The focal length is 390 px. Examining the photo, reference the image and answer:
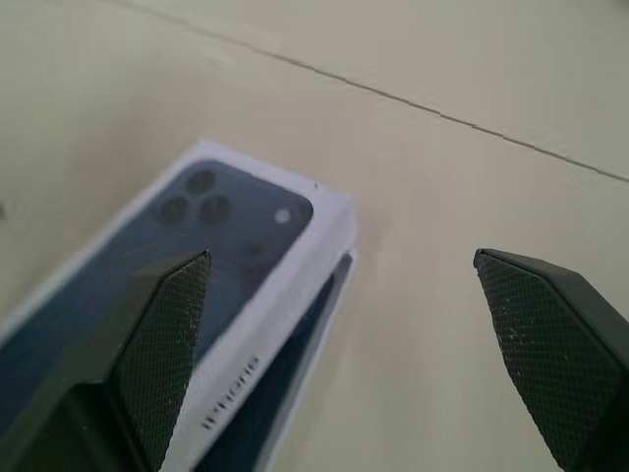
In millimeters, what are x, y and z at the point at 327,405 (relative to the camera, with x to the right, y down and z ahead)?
(8, 73, 166)

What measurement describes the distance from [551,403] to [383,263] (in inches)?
5.03

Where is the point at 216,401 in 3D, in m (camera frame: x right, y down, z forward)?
(-0.031, 0.056, 0.131)

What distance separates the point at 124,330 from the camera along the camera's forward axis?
62 millimetres

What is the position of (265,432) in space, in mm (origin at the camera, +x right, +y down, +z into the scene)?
(-16, 73, 143)

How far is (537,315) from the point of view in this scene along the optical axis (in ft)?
0.249

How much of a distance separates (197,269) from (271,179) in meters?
0.090

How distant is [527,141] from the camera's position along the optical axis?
23.8 cm

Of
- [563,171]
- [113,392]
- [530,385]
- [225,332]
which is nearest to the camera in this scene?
[113,392]

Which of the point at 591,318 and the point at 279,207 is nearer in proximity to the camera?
the point at 591,318

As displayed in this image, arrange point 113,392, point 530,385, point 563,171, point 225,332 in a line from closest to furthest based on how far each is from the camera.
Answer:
point 113,392, point 530,385, point 225,332, point 563,171

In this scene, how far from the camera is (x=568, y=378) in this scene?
67 millimetres

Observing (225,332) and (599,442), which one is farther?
(225,332)

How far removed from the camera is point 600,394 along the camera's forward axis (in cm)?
6.0

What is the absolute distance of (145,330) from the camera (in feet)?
0.214

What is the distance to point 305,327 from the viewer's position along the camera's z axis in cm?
16.5

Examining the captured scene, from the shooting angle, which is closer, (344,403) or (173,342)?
(173,342)

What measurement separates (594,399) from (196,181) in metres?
0.164

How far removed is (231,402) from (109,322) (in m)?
0.085

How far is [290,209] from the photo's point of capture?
16.6 centimetres

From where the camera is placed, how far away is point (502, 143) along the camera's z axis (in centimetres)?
23.7

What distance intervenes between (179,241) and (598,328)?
146 mm

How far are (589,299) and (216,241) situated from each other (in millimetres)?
129
